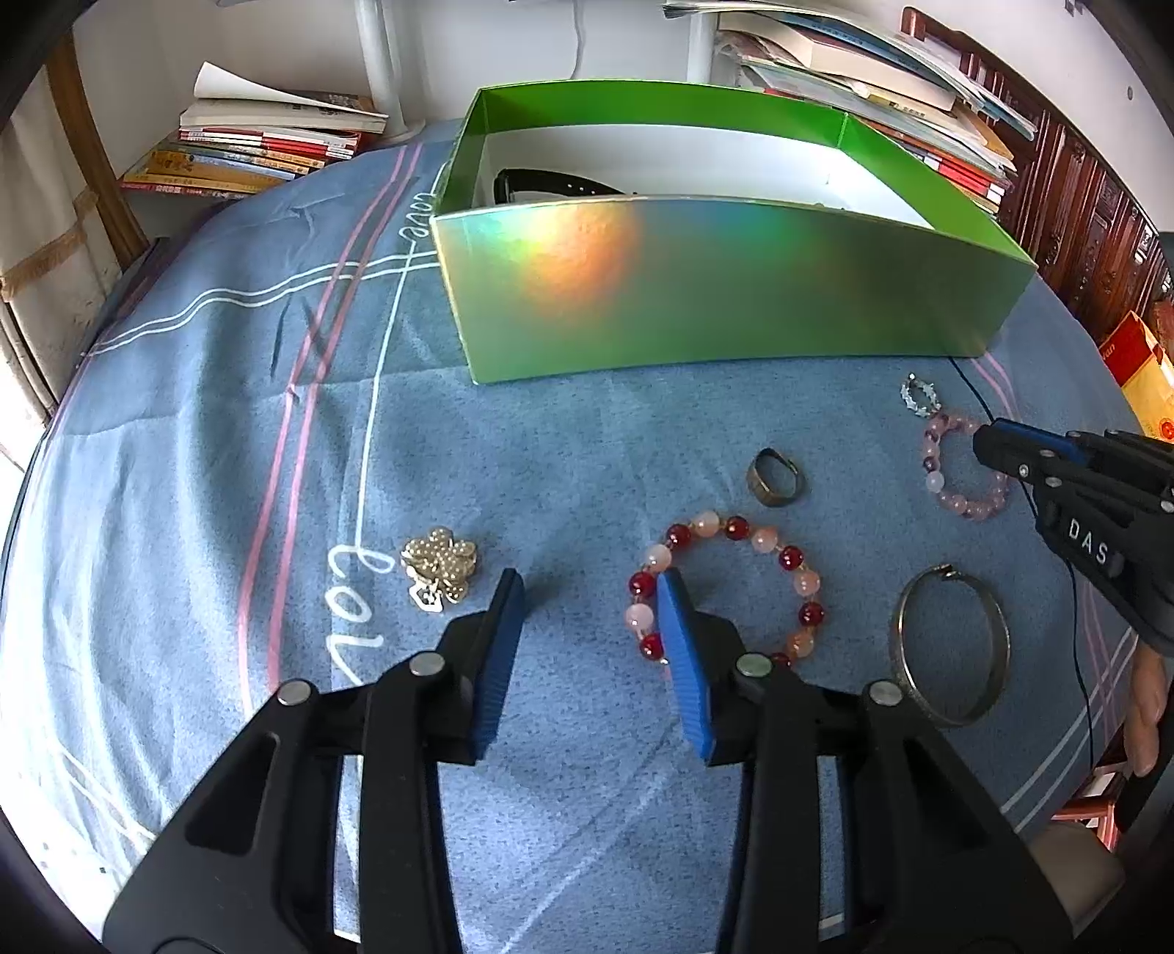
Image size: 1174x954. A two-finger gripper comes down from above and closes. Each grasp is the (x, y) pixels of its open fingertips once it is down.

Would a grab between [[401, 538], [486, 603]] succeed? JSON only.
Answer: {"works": true}

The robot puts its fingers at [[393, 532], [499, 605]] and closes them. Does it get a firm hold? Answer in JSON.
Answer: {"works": true}

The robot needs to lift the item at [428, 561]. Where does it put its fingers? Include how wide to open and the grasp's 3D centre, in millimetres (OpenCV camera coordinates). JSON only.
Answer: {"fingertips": [[373, 527], [524, 611]], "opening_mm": 58, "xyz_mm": [-44, 31, 130]}

